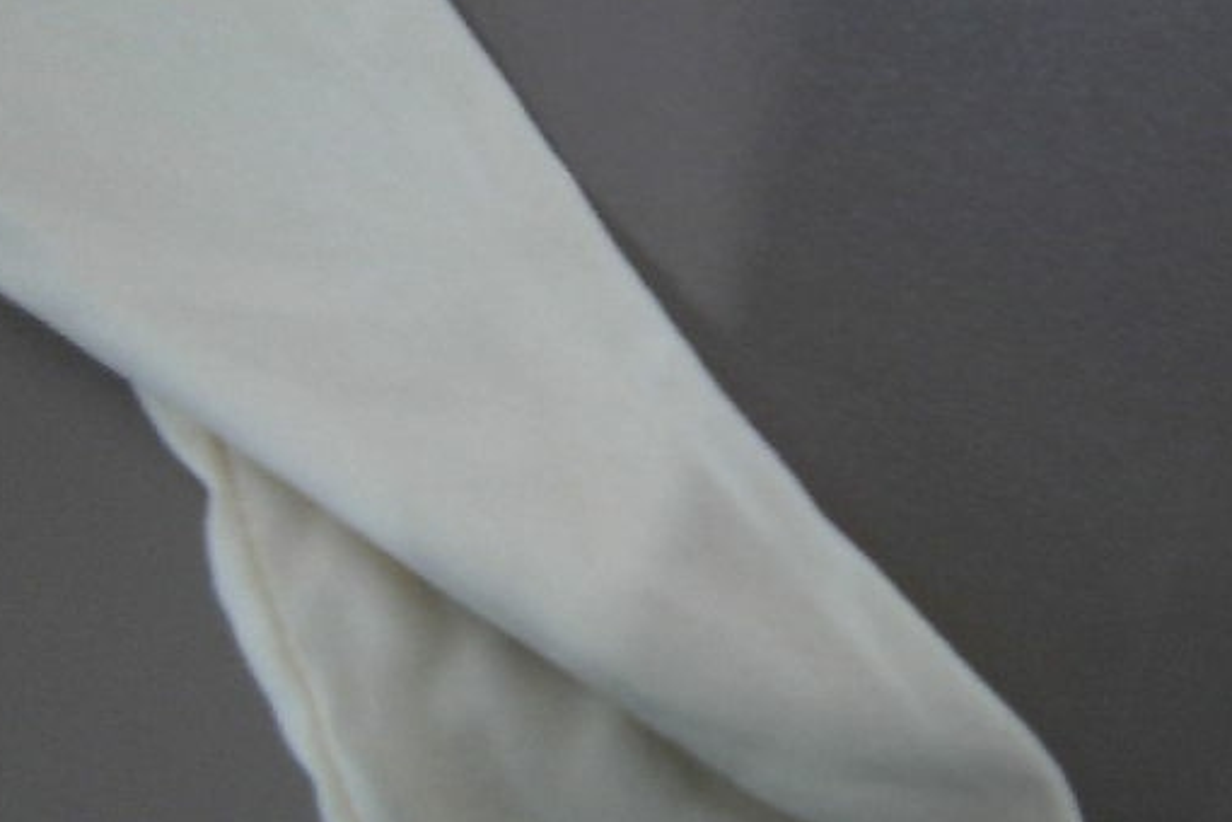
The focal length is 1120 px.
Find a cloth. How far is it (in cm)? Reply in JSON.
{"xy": [609, 711], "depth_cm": 14.7}
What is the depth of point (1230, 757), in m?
0.142
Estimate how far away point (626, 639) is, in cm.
13.9
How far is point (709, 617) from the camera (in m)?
0.139
